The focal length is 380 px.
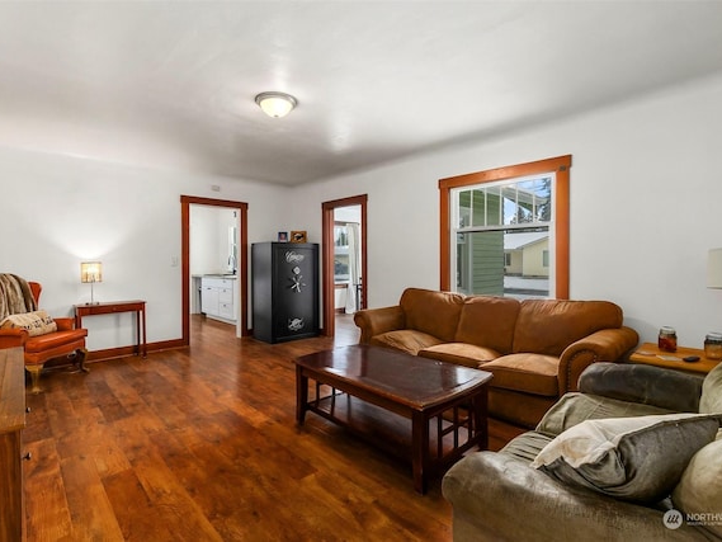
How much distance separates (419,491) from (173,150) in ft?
13.0

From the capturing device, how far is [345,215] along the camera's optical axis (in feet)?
26.1

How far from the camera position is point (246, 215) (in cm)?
577

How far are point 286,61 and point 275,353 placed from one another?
3.51 metres

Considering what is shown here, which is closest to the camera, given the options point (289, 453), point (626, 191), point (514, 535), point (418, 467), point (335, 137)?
point (514, 535)

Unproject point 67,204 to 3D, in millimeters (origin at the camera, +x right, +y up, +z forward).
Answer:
(-3349, 754, 4238)

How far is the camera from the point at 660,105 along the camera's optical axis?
289 centimetres

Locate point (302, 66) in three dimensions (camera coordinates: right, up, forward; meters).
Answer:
(-0.36, 1.27, 2.34)

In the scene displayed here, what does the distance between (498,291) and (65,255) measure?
4.84m

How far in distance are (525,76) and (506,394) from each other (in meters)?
2.19

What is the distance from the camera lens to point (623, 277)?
3093 millimetres

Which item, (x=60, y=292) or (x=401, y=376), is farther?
(x=60, y=292)

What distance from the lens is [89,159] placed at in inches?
170

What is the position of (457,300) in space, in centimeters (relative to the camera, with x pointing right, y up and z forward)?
(97, -29, 385)

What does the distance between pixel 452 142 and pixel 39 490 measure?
409 centimetres

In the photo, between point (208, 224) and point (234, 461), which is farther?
point (208, 224)

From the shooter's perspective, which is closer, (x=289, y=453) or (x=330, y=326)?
(x=289, y=453)

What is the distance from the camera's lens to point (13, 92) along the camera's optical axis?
103 inches

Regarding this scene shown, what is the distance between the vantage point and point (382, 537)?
1.62 m

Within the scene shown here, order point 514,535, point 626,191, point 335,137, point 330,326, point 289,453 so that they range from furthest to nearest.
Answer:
1. point 330,326
2. point 335,137
3. point 626,191
4. point 289,453
5. point 514,535

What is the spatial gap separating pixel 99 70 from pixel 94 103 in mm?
618

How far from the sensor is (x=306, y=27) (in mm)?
1953

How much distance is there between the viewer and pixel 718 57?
2.37 m
